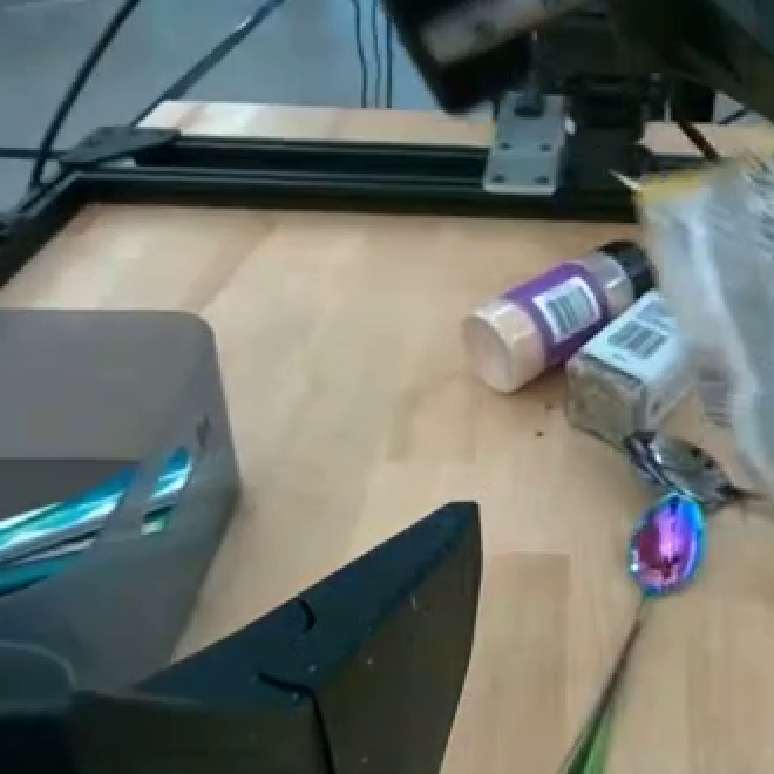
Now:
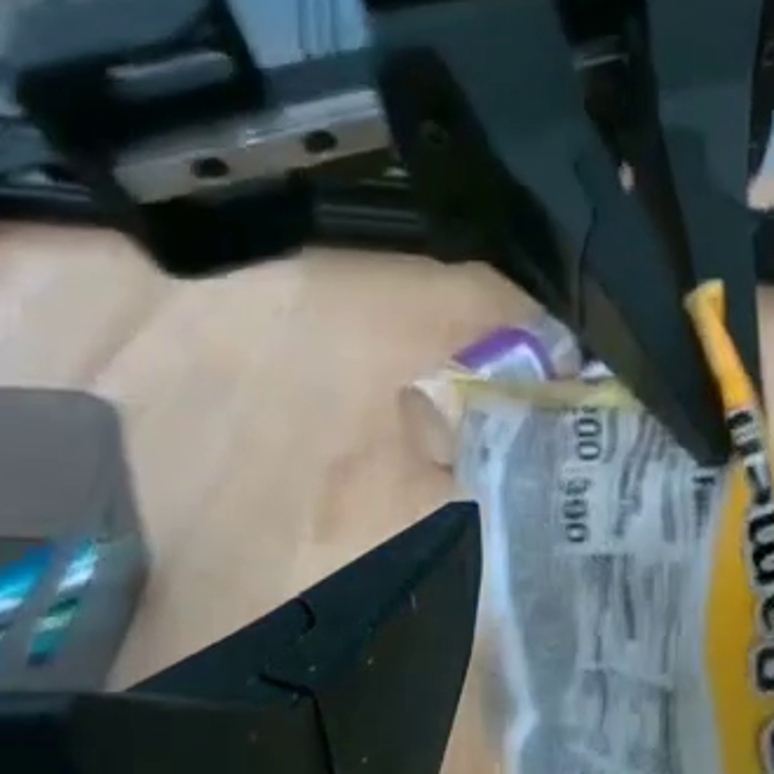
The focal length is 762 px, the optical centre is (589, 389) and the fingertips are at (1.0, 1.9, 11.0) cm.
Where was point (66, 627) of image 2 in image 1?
[160, 531]
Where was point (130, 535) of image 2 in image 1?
[223, 450]
